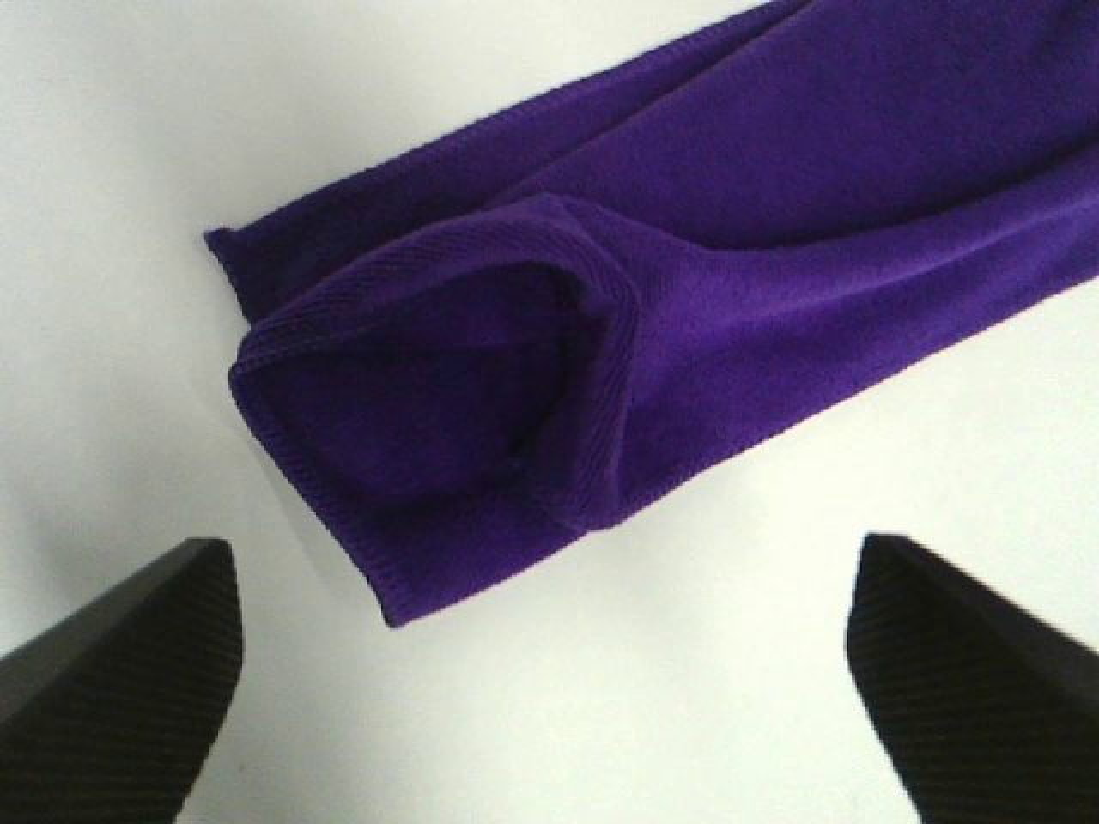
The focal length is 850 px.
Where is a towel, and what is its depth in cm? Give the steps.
Location: (536, 318)
Endpoints: (612, 69), (765, 438)
Apparent size = √((765 - 612)² + (438 - 69)²) = 399 px
Physical size ≈ 10.3 cm
Distance from the camera = focal length · physical size / apparent size = 850 · 10.3 / 399 = 21.9 cm
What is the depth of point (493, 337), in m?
0.20
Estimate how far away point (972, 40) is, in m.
0.24
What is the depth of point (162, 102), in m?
0.20
